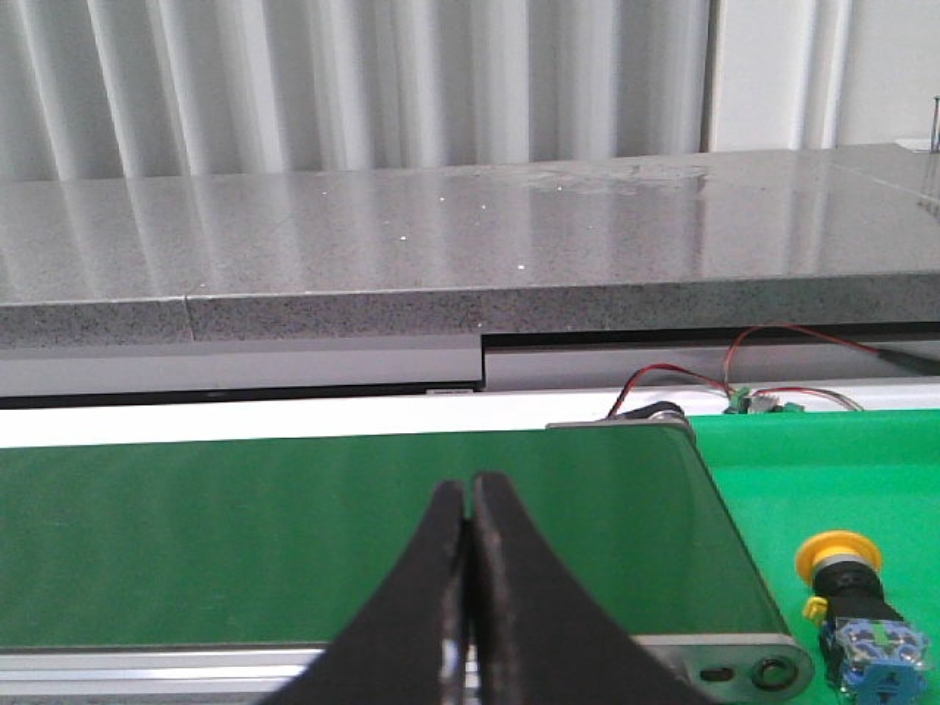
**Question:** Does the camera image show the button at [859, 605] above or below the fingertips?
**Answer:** below

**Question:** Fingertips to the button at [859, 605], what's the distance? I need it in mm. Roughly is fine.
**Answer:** 287

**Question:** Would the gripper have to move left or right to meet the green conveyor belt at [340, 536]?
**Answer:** left

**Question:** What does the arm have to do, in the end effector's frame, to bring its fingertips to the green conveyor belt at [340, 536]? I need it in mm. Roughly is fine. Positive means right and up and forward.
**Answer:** [-60, -127, 173]

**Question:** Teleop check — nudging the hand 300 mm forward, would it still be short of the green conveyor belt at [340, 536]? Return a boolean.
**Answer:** false

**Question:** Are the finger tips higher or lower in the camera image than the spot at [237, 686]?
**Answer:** higher

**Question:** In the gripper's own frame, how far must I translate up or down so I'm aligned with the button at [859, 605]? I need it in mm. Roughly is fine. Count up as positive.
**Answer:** -157

